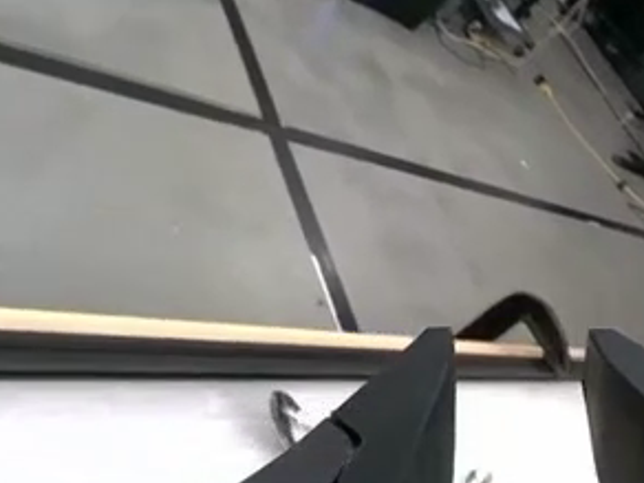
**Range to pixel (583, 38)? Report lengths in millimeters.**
~5390 millimeters.

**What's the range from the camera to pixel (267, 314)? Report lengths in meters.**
~1.792 meters.

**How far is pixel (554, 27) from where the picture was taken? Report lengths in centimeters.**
~483.5 centimeters.

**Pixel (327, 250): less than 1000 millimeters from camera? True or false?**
False.

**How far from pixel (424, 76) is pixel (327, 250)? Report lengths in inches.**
~61.1 inches.

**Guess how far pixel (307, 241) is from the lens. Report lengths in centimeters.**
~205.1 centimeters.

